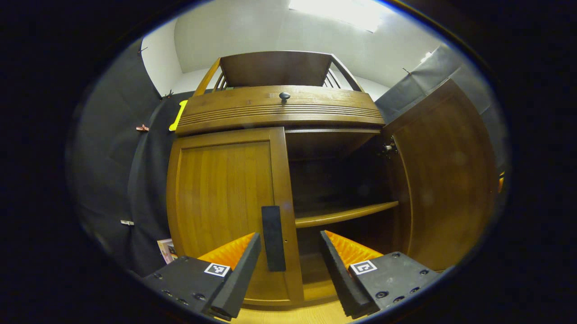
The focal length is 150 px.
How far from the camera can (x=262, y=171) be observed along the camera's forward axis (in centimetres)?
27.5

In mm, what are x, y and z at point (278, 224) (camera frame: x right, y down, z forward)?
(-13, 109, 209)

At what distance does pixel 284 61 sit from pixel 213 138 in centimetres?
65.6

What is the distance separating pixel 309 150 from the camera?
493 mm

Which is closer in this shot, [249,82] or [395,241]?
[395,241]

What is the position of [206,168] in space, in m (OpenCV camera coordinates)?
(-0.166, 0.009, 0.266)

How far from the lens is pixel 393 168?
0.307 m

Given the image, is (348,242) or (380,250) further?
(380,250)

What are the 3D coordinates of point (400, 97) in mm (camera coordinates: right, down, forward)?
(983, -652, 826)

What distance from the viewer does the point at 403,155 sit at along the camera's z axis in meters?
0.265

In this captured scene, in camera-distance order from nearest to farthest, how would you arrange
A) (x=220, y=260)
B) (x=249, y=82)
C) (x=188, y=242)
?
(x=220, y=260) < (x=188, y=242) < (x=249, y=82)

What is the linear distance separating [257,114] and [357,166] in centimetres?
42.1

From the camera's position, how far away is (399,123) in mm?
264

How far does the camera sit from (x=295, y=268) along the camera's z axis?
0.210m

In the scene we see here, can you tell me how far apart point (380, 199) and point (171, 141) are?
1.118 metres

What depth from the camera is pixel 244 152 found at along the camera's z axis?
0.932ft

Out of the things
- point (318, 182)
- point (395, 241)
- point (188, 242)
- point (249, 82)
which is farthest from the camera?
point (249, 82)

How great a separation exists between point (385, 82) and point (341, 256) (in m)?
3.152

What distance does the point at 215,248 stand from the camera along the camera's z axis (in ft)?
0.704

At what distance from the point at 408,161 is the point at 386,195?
14.1 cm

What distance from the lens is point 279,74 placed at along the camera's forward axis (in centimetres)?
67.8

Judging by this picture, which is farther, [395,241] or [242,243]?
[395,241]

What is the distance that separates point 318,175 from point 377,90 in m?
2.331
